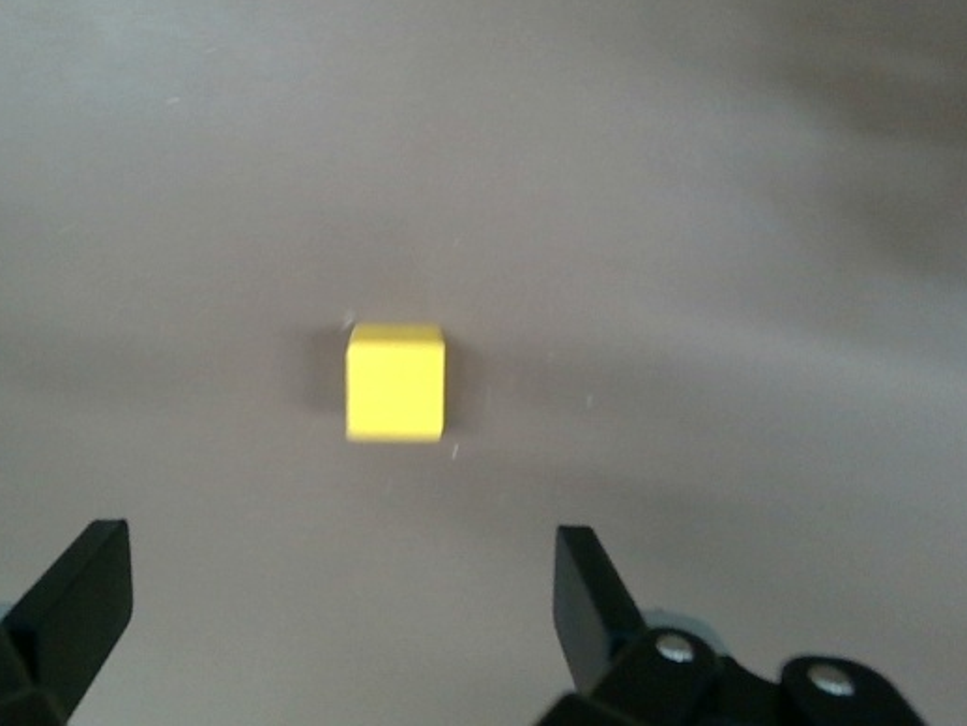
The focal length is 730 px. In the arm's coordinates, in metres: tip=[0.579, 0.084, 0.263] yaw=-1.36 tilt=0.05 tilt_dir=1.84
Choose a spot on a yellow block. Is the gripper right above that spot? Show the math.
Yellow block: at (395, 382)
Spot straight below the gripper: (391, 348)
Offset right in the image ≈ 0.002 m
Offset up in the image ≈ -0.018 m
Image right, in the arm's axes = (cos(yaw), sin(yaw)) = (cos(-1.36), sin(-1.36)) = (0.209, -0.978)
Image up, in the arm's axes = (-sin(yaw), cos(yaw)) = (0.978, 0.209)
Move = offset right × image right + offset up × image up = 0.002 × (0.209, -0.978) + (-0.018) × (0.978, 0.209) = (-0.017, -0.006) m
Goal = tip + move = (0.579, 0.084) + (-0.017, -0.006) = (0.562, 0.078) m
Distance to move = √((-0.017)² + (-0.006)²) = 0.018 m
Lined up (within 0.02 m)? 0.018 < 0.02, so yes
